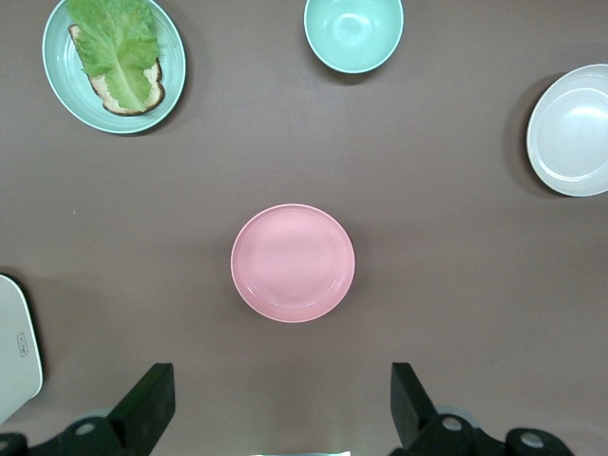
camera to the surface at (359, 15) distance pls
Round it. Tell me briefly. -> The distance from the camera to the surface at (359, 15) is 21 in.
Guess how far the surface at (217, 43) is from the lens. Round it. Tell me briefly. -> The z-distance from the camera to the surface at (217, 43) is 21 in.
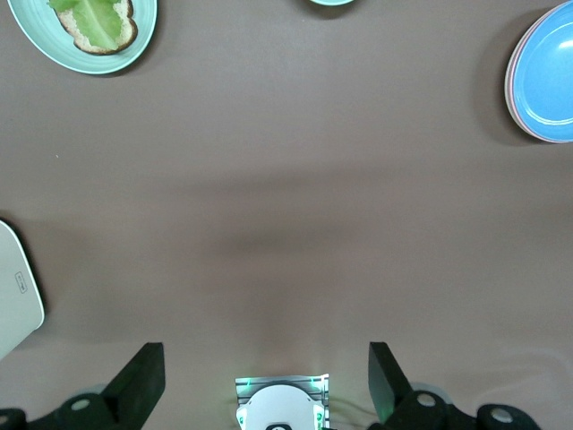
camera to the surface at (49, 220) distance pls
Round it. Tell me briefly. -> The distance from the camera to the surface at (49, 220) is 23 in.
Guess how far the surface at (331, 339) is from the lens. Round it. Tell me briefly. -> The z-distance from the camera to the surface at (331, 339) is 27 in.
